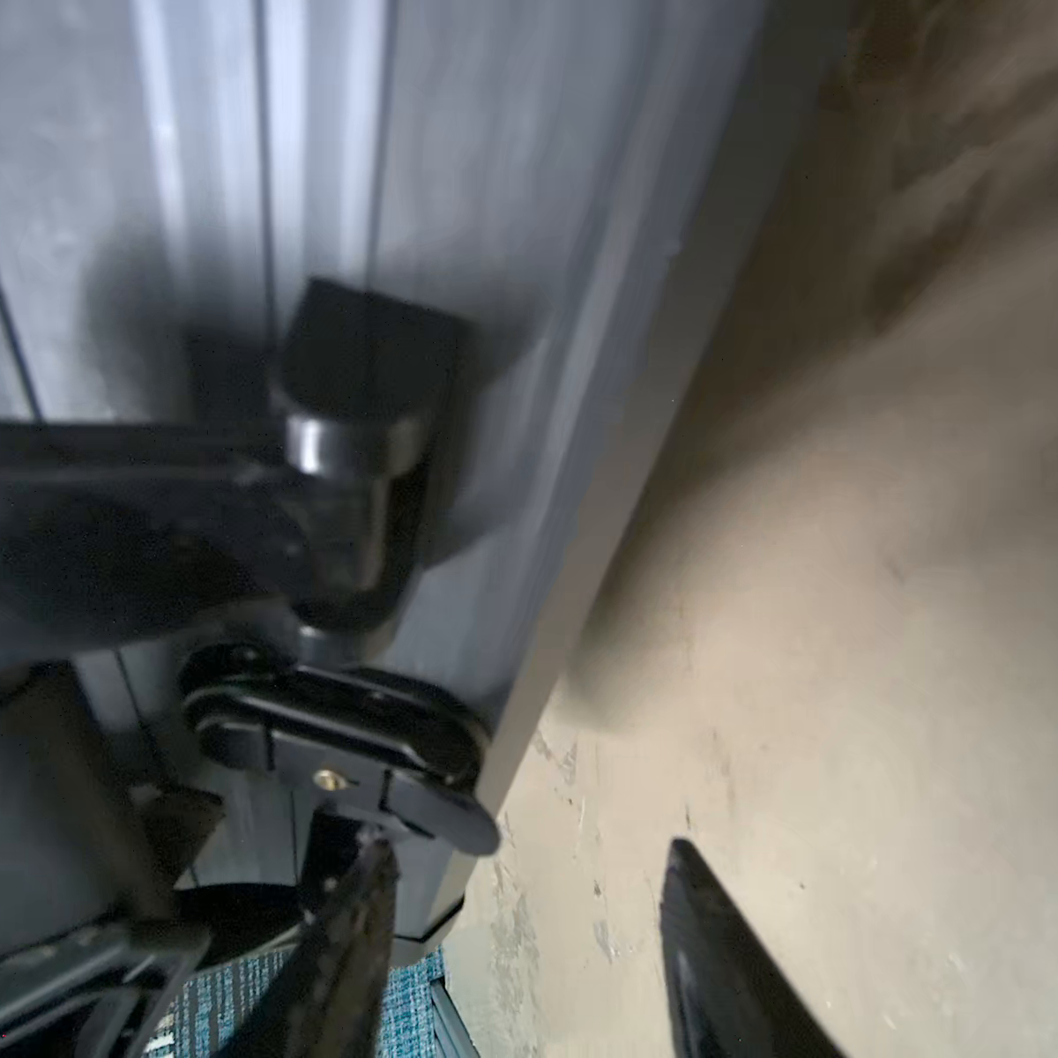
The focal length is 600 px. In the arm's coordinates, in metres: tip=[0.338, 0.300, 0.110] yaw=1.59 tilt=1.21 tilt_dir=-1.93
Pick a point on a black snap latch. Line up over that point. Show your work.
Black snap latch: at (331, 741)
Spot straight below the gripper: (939, 752)
Gap right in the picture ≈ -0.023 m
Gap up in the picture ≈ 0.014 m
Picture right, in the arm's axes = (cos(yaw), sin(yaw)) = (cos(1.59), sin(1.59)) = (-0.019, 1.000)
Picture up, in the arm's axes = (-sin(yaw), cos(yaw)) = (-1.000, -0.019)
Move = gap right × picture right + gap up × picture up = -0.023 × (-0.019, 1.000) + 0.014 × (-1.000, -0.019) = (-0.014, -0.023) m
New position = tip + move = (0.338, 0.300) + (-0.014, -0.023) = (0.324, 0.277) m
Distance to move = √((-0.014)² + (-0.023)²) = 0.027 m
Lined up before moving (within 0.02 m)? 0.027 ≥ 0.02, so no
